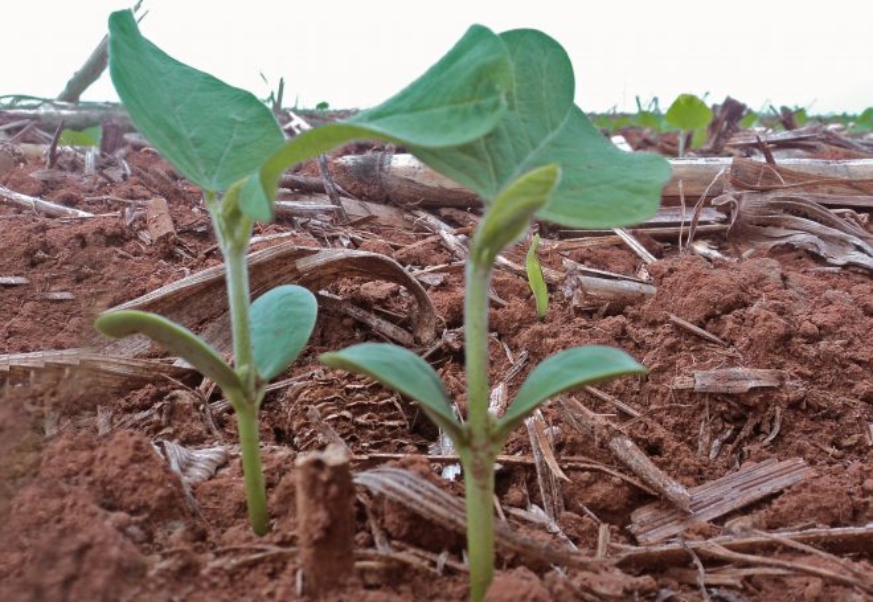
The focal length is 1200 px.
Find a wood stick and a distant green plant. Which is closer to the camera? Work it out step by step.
Wood stick: at (718, 498), depth ≈ 27.7 cm
Distant green plant: at (537, 278), depth ≈ 35.7 cm
Comparison: 27.7 < 35.7
Closer to the camera: wood stick
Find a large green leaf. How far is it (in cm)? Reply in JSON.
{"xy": [410, 113], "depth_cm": 20.3}
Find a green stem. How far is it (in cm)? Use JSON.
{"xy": [244, 365], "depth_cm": 23.2}
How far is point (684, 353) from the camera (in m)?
0.337
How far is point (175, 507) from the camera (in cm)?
24.1
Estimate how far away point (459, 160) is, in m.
0.213
